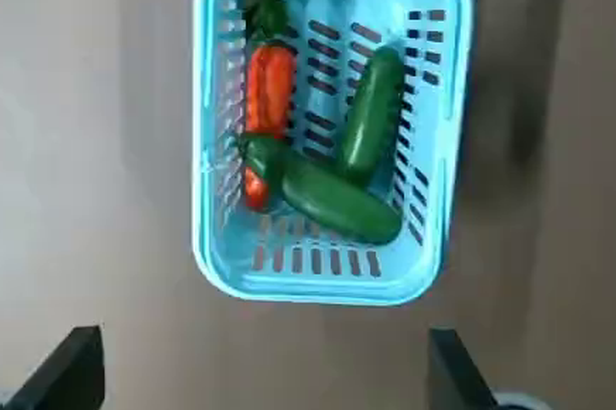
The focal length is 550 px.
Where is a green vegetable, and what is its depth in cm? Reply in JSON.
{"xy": [339, 205], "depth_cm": 50.0}
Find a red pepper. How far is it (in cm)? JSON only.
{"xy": [270, 74], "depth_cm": 51.2}
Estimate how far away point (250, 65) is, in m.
0.534
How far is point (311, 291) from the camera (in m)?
0.438
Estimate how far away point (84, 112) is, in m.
0.561
